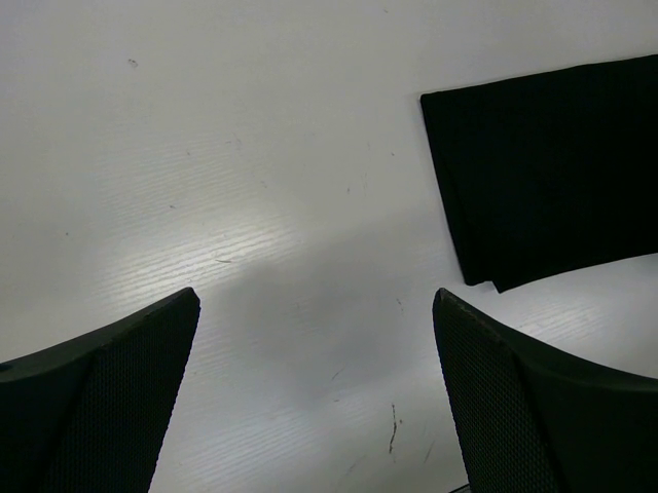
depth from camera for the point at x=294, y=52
0.332 meters
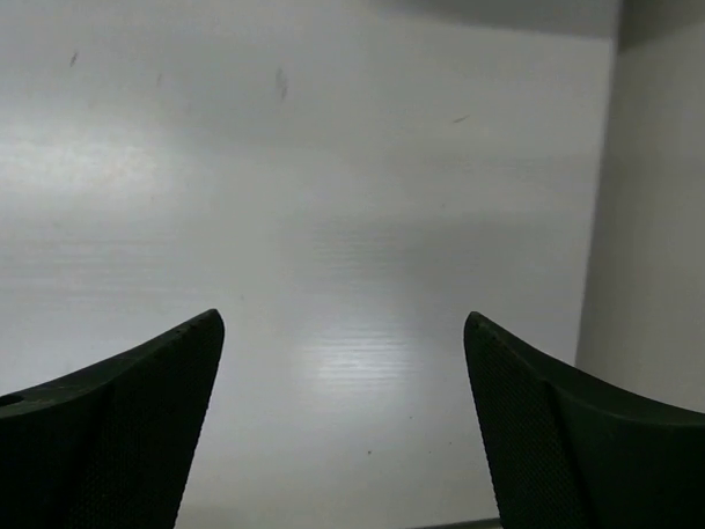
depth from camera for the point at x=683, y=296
0.296 meters
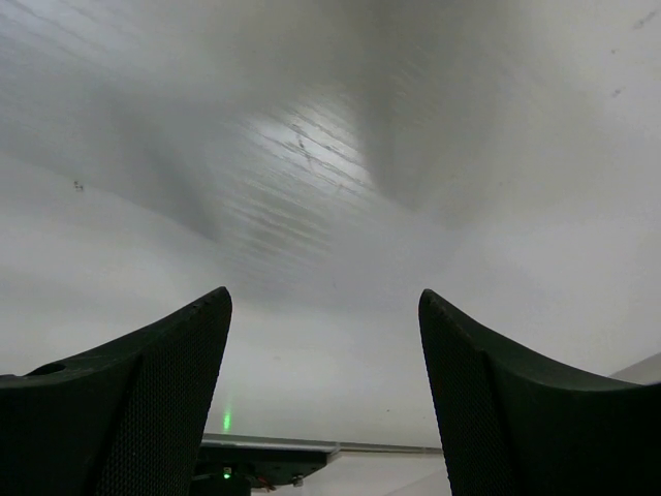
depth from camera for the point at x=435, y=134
0.134 meters
